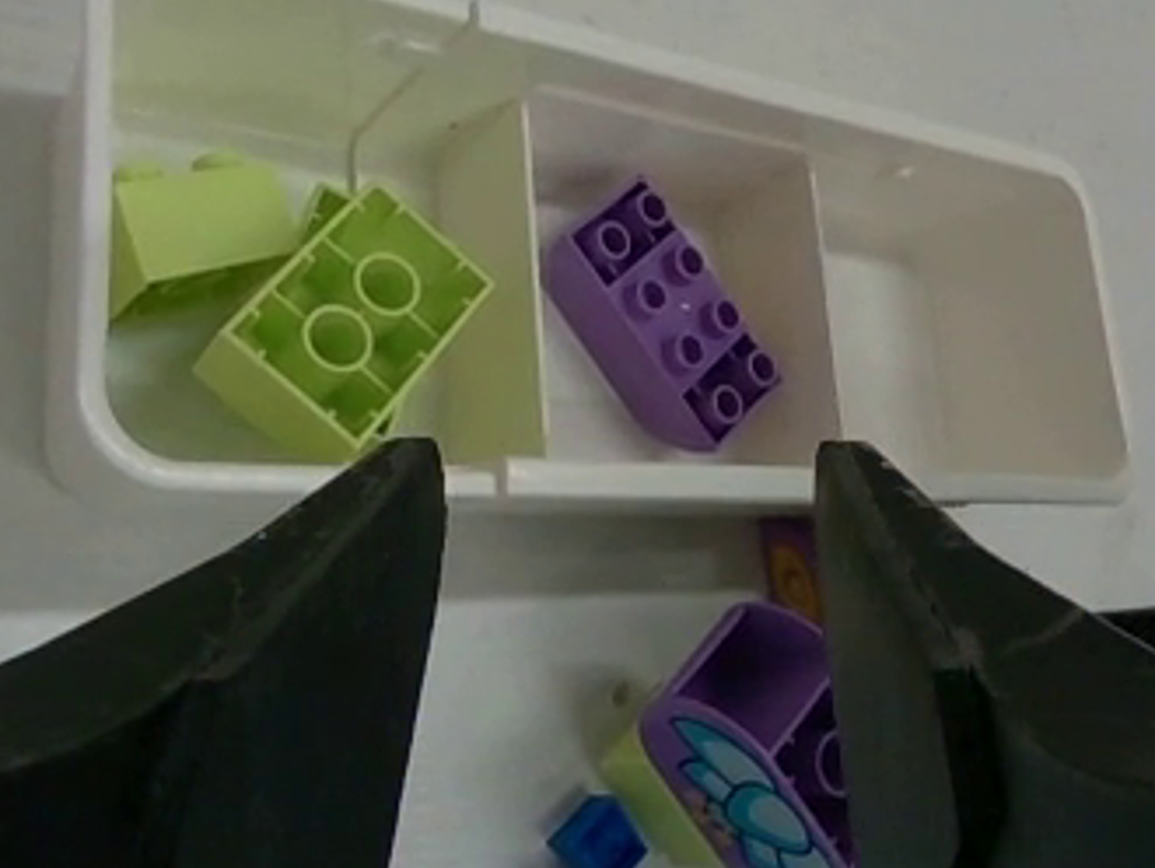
Q1. If things can only be pushed rightward in the camera's view, which of the yellow-green lego seen at (337, 334) or the purple lego seen at (635, 285) should be pushed to widen the gap between them?
A1. The purple lego

Q2. In a left-right mirrored copy of the photo, which side of the yellow-green lego seen at (337, 334) is the purple lego seen at (635, 285) on, left or right?
A2. Left

Q3. When adding a border on one side to centre the white container tray seen at (908, 264), which side gets the border, left or right?
A3. Right

